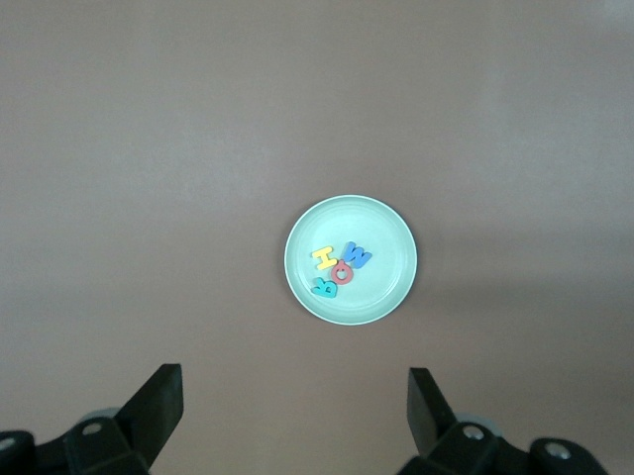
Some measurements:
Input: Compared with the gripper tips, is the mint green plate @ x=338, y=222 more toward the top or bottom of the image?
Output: top
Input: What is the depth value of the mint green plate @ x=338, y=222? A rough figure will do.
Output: 596 mm
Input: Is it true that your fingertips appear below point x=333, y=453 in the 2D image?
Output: no
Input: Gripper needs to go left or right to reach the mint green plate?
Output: right
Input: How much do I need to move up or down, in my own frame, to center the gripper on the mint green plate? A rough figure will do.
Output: 54 mm up
